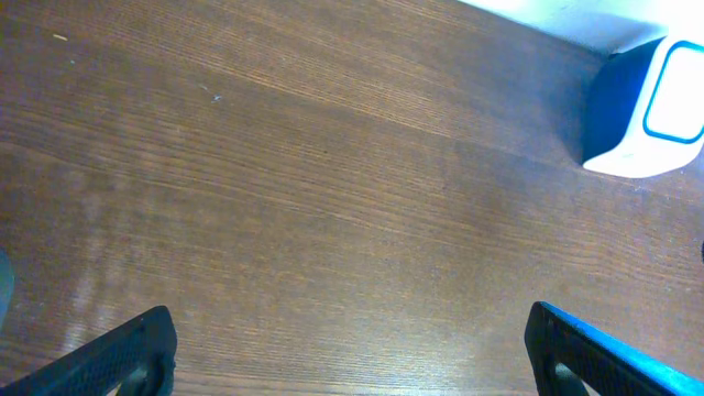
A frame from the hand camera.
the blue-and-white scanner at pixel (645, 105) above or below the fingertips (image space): Above.
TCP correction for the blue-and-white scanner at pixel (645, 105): 270 millimetres right and 6 millimetres up.
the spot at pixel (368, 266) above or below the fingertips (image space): Above.
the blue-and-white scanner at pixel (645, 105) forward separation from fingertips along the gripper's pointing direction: 261 millimetres.
